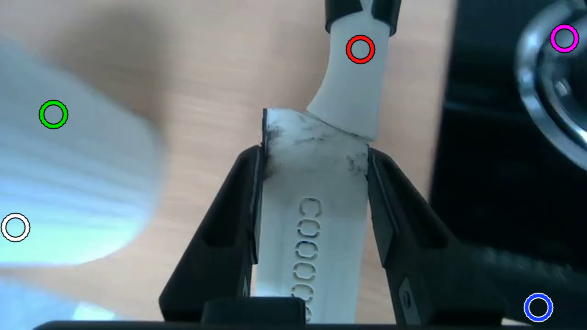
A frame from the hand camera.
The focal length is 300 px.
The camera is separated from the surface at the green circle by 20 centimetres.
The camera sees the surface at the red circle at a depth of 13 centimetres.
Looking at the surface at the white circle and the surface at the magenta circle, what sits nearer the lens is the surface at the white circle.
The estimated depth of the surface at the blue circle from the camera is 28 centimetres.
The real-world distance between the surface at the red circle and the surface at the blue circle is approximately 31 centimetres.
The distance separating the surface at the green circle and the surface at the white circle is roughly 8 centimetres.
